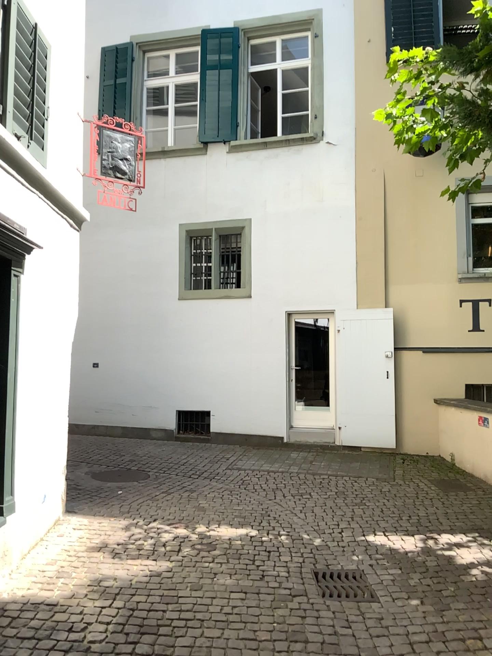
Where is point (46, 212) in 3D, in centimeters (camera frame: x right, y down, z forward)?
(-163, -92, 444)

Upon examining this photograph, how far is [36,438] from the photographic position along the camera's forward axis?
4336 mm

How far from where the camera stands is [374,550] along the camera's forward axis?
14.4 ft

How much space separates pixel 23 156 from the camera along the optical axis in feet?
13.2

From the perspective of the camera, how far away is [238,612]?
10.9 feet

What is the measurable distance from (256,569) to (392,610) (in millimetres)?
1025

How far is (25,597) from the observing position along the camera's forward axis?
3.35 meters

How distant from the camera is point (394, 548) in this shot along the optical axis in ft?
14.6

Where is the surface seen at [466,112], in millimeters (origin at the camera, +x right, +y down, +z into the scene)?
(1594, -1550, 3969)

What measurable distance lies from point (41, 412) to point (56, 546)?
1031mm

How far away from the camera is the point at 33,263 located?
4.23 m

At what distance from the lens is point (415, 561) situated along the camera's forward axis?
13.7 ft

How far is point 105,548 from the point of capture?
13.9 ft

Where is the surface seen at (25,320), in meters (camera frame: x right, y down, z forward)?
(-1.71, -0.04, 4.22)
